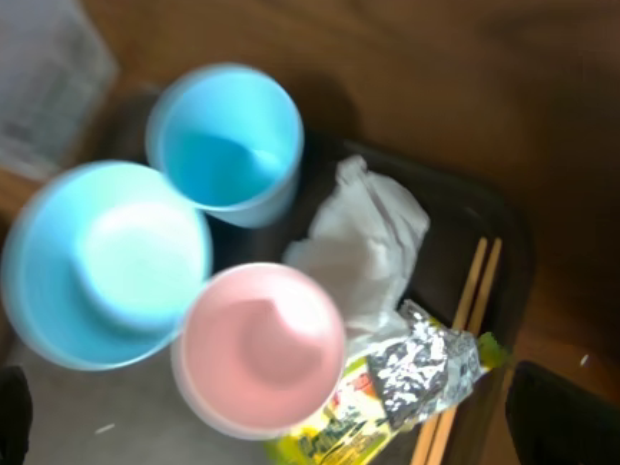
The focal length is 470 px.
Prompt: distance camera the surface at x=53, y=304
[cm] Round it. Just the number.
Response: 28

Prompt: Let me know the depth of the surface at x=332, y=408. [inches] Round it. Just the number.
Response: 11

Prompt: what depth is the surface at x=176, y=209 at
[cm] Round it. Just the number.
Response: 31

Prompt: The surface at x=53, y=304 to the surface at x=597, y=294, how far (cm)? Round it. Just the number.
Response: 33

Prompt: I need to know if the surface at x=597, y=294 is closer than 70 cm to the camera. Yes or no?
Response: Yes.

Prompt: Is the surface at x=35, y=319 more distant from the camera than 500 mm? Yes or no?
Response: No.

